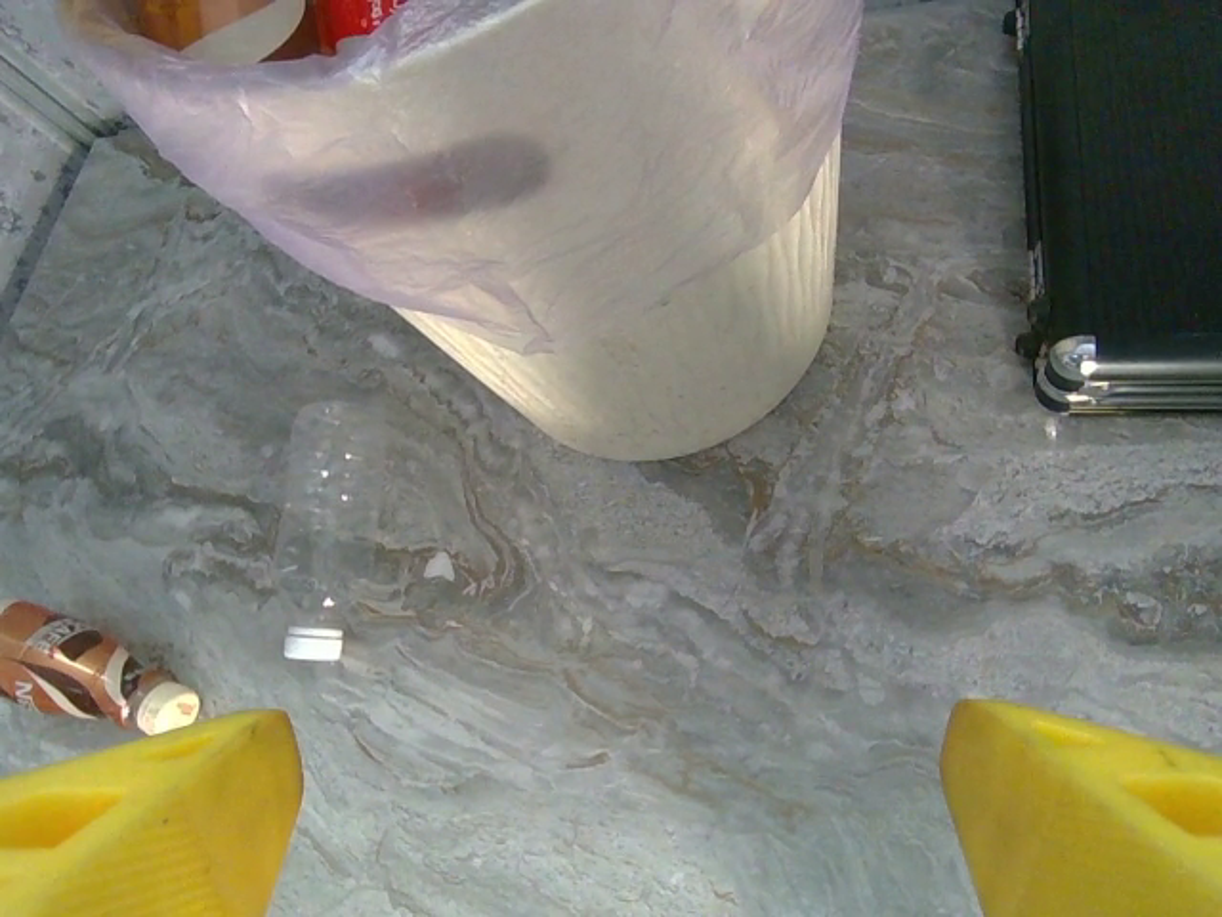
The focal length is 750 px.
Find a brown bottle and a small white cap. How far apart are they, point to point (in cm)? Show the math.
Brown bottle: pixel (62, 667), depth ≈ 45.8 cm
Small white cap: pixel (308, 644), depth ≈ 43.7 cm
Gap in the image plane ≈ 16.4 cm
Depth gap = 45.8 - 43.7 = 2.1 cm
Total distance = sqrt(gap in the image plane^2 + depth gap^2) = sqrt(16.4^2 + 2.1^2) = 16.5 cm
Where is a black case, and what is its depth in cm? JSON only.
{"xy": [1117, 75], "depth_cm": 37.2}
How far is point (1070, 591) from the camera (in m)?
0.351
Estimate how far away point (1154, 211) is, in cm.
34.2
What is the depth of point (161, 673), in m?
0.476
